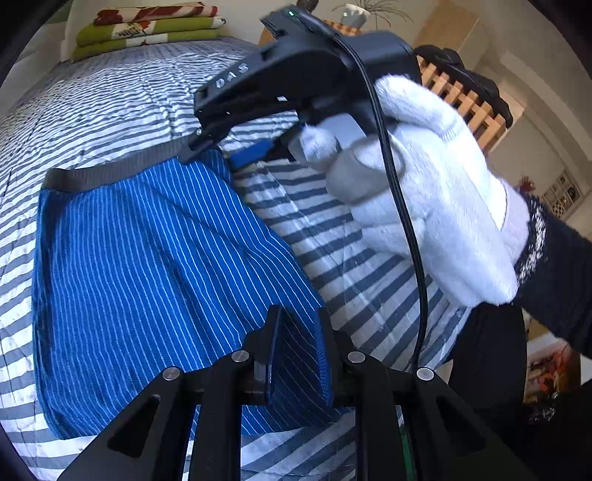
<question>Estimate the camera's range to the briefs seen at x=148, y=289.</question>
<answer>About 122 millimeters.</answer>
<question>Say which is nearer to the lens: the point at x=298, y=403 or the point at x=385, y=351.</question>
<answer>The point at x=298, y=403.</answer>
<question>Which has the lower depth value, the point at x=214, y=319 or the point at x=353, y=231?</question>
<answer>The point at x=214, y=319.</answer>
<question>I want to know how far the point at x=313, y=216 is from the camera.</question>
<answer>About 218 millimeters.</answer>
